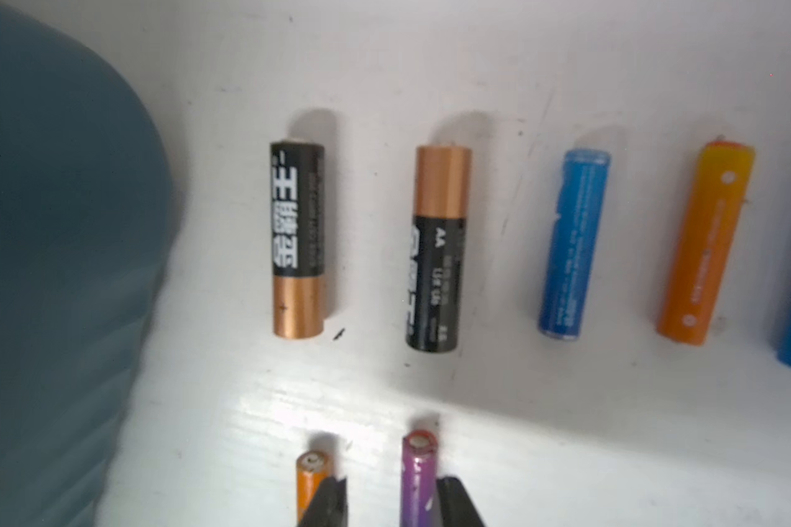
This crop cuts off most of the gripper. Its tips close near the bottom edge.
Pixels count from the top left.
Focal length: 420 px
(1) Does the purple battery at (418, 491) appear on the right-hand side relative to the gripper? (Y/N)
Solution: Y.
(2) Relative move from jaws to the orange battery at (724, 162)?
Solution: 7.5 cm right, 6.5 cm up and 3.0 cm forward in the gripper frame.
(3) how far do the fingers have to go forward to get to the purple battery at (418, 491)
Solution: It's 1.6 cm.
